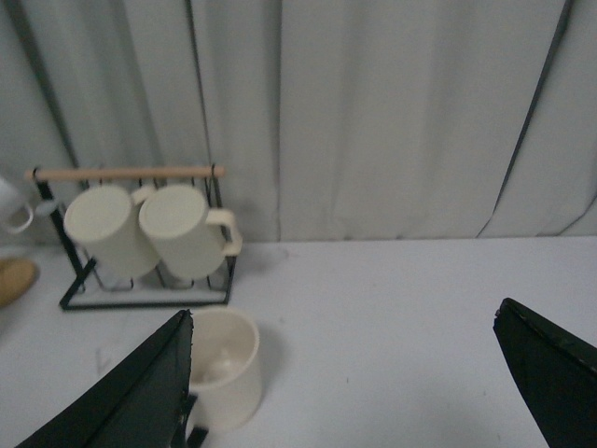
Determine the vector, in cm, from the camera's origin to the small white mug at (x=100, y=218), with components along x right, y up, z backward.
[-21.6, 1.0, -40.1]
Output the position of the cup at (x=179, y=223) minus the position of the fingertips, along camera axes x right, y up, z backward, in cm.
[-13.6, 2.8, -30.0]
